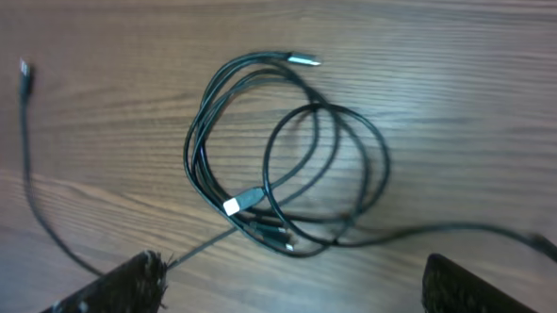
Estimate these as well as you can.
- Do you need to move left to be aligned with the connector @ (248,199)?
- Yep
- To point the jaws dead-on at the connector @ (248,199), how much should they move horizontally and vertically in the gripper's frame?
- Left 2.0 inches, down 3.5 inches
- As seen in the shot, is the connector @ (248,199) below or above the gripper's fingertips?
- Above
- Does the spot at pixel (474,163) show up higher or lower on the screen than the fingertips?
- Higher
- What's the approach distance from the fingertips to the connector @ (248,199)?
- About 7.1 inches
